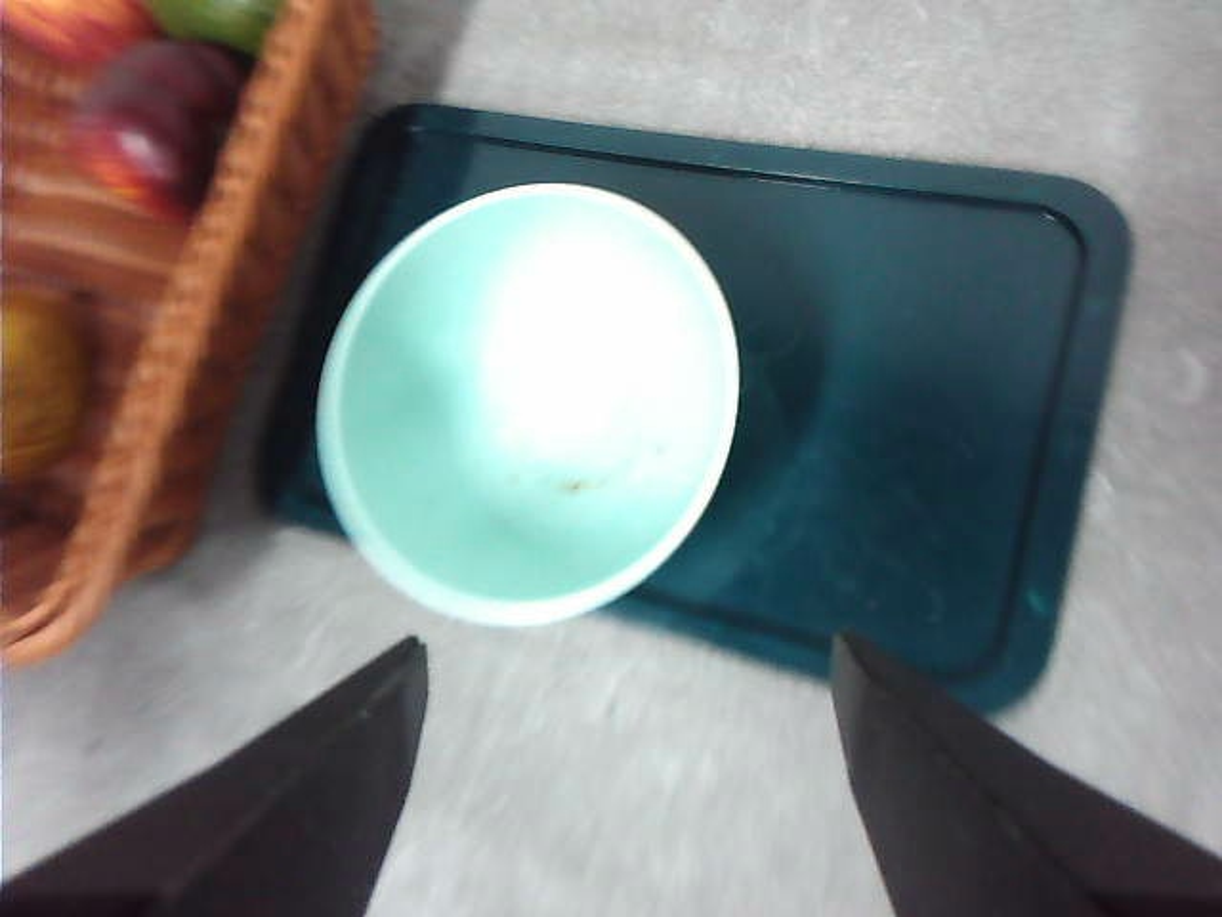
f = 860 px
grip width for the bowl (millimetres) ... 118
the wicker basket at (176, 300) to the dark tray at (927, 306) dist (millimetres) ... 230
